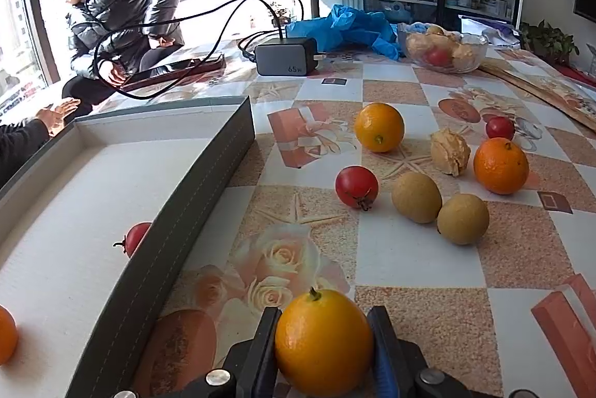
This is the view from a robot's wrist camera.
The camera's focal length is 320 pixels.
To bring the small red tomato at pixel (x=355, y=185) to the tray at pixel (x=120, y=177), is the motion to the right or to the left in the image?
left
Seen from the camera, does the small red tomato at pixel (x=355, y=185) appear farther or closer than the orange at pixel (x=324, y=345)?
farther
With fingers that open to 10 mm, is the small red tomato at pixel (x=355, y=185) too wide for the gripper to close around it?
Yes.
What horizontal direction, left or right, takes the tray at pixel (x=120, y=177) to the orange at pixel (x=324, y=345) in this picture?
right
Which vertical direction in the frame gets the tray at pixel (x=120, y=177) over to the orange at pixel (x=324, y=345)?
down
